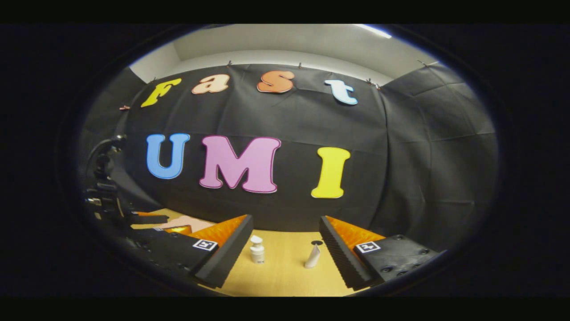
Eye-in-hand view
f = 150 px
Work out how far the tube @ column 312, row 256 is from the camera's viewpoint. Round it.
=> 40 centimeters
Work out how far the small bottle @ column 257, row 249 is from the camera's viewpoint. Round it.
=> 37 centimeters
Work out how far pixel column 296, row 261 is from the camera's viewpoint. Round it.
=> 46 centimeters
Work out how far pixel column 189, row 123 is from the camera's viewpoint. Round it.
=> 61 centimeters
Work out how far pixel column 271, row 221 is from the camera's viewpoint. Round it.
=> 66 centimeters
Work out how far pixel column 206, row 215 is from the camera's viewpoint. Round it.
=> 63 centimeters
